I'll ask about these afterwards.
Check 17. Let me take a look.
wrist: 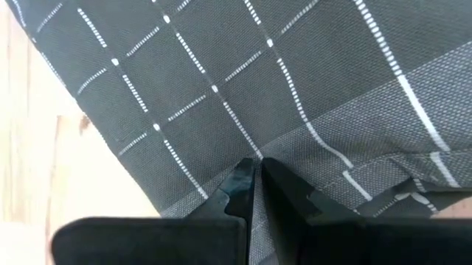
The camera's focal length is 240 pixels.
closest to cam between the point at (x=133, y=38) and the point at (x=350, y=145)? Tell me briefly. The point at (x=350, y=145) is closer to the camera.
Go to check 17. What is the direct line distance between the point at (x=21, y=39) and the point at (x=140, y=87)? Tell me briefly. Looks like 3.7 inches.
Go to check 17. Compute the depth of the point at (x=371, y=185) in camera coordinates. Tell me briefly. Maybe 3.5 inches.
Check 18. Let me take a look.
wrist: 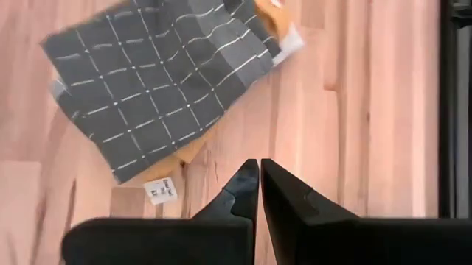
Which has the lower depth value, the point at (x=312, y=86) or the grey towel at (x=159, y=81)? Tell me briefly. The grey towel at (x=159, y=81), I think.
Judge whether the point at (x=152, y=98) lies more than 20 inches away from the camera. no
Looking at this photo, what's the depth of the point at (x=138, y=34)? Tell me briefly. It's about 10.1 inches away.
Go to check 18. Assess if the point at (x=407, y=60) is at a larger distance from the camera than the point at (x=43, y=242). yes
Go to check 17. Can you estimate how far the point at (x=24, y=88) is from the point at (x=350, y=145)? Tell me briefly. I get 7.3 inches.
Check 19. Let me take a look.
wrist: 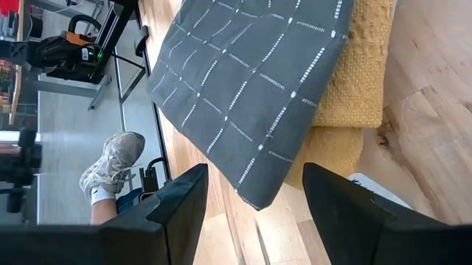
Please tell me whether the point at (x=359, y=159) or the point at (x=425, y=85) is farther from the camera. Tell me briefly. The point at (x=359, y=159) is further away.
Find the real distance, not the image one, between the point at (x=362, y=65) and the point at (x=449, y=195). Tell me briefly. Estimated: 3.7 inches.
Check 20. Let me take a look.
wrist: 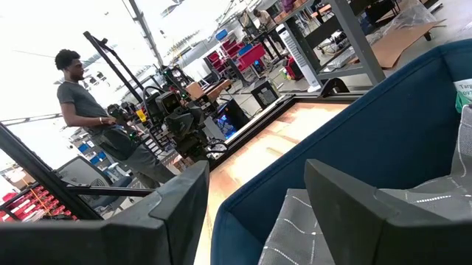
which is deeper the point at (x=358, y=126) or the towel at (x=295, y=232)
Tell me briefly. Farther: the point at (x=358, y=126)
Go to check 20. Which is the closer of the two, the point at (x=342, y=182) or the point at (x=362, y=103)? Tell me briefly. The point at (x=342, y=182) is in front.
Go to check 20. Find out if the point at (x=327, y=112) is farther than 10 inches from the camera yes
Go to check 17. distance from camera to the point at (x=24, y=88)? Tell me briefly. Approximately 5.7 inches.
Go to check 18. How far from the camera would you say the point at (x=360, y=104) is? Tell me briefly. Close to 15.4 inches.
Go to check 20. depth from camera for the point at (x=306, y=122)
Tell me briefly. It's about 26.2 inches away.
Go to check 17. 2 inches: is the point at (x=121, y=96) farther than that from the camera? yes
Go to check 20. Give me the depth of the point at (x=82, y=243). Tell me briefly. The point at (x=82, y=243) sits about 1.3 inches away.
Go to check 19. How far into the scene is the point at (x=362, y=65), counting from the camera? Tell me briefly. About 5.0 inches from the camera.
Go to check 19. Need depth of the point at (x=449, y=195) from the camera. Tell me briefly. Approximately 5.4 inches.
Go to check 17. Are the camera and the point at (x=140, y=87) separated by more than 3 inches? yes
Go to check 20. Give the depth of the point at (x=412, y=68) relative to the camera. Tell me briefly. It's 9.7 inches away.
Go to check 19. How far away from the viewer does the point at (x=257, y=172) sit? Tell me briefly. The point at (x=257, y=172) sits about 5.4 inches away.
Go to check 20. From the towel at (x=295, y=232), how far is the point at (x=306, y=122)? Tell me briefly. Estimated: 19.9 inches.
